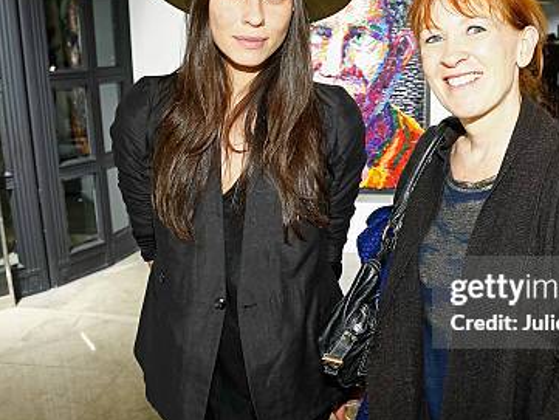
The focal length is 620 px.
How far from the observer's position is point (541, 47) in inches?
43.2

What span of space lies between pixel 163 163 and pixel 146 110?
0.15m

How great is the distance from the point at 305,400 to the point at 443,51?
0.78 meters

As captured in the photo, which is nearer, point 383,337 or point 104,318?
point 383,337

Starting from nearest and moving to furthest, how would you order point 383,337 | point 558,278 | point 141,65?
point 558,278, point 383,337, point 141,65

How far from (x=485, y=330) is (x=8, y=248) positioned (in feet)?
11.7

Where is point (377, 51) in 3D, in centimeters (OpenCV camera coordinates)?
(54, -88, 340)

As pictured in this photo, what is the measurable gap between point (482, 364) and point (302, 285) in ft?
1.32

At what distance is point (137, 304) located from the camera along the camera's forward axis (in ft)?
12.8

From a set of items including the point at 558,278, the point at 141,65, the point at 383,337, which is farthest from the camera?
the point at 141,65

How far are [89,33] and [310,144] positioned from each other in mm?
3323

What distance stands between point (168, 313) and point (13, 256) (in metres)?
3.07

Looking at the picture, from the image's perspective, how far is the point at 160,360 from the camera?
1359 millimetres

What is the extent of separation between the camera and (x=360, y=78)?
3473 millimetres

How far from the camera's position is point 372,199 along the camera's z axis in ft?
12.1

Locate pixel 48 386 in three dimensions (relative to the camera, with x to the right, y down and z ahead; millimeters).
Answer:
(-1052, 812, 3014)

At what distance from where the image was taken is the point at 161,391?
1365 millimetres

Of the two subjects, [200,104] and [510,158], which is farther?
[200,104]

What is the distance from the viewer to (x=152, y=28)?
11.4ft

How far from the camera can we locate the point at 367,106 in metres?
3.55

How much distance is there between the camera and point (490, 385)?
1.07m

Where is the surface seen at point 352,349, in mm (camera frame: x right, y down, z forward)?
(152, 288, 1284)

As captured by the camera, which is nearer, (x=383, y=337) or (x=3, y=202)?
(x=383, y=337)
